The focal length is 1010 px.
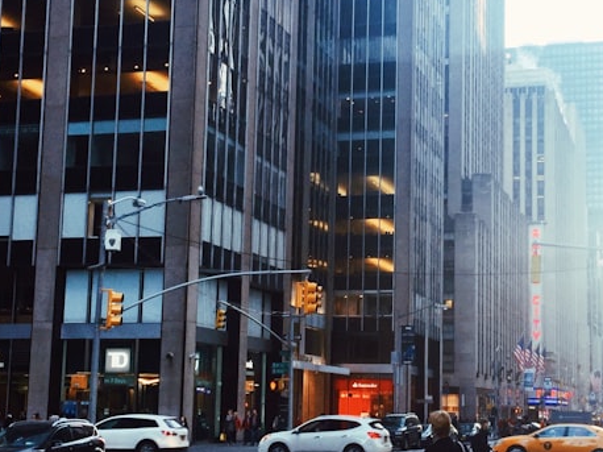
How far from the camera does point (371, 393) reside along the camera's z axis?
77190 millimetres

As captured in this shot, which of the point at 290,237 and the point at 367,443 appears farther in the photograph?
the point at 290,237

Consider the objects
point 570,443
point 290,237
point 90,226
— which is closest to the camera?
point 570,443

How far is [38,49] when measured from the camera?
52.8m

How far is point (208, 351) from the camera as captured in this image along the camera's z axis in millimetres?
52286

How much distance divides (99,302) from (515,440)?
1513 centimetres

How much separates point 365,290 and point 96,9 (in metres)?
33.9

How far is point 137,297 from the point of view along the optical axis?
4917 centimetres

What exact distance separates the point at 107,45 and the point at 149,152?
6.18 metres

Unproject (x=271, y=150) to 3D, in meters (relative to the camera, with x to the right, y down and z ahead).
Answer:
(-1.75, -4.50, 61.35)

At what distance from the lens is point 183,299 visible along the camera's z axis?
48.5 metres

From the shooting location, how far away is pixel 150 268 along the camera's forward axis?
49.4m

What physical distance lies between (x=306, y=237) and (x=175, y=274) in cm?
2151

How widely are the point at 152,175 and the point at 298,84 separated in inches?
824

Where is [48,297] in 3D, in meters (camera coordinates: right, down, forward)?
(-12.32, 3.49, 49.88)

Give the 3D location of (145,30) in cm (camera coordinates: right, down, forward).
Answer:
(-778, -974, 5160)

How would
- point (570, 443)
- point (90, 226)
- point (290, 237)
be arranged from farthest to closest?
point (290, 237) → point (90, 226) → point (570, 443)

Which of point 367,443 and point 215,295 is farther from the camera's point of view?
point 215,295

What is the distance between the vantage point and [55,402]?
49.5 meters

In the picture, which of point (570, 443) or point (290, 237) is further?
point (290, 237)

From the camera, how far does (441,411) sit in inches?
353

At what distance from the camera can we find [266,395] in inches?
2382

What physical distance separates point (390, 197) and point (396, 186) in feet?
3.32
